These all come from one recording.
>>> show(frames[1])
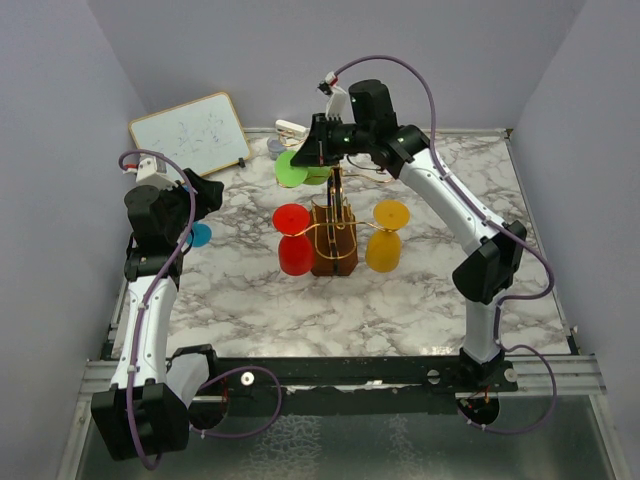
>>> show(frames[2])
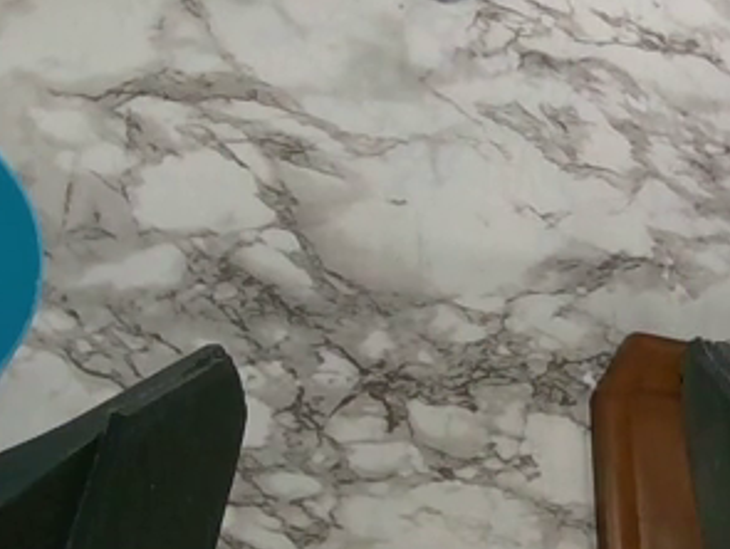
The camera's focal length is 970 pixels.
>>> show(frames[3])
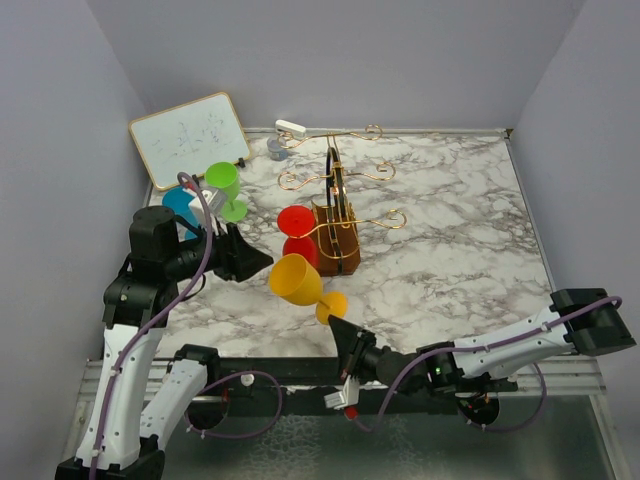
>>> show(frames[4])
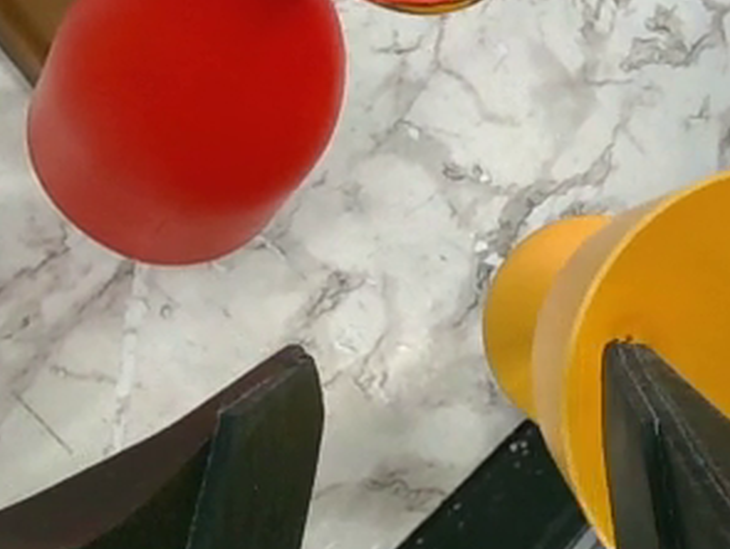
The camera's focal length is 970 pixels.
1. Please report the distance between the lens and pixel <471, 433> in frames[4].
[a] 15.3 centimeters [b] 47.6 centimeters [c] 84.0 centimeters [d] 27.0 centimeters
[b] 47.6 centimeters
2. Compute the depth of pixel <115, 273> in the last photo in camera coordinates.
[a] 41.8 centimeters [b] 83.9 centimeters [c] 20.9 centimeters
[a] 41.8 centimeters
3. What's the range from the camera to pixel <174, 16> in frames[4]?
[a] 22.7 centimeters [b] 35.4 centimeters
[a] 22.7 centimeters
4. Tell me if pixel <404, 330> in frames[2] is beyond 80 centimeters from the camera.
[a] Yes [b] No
[b] No
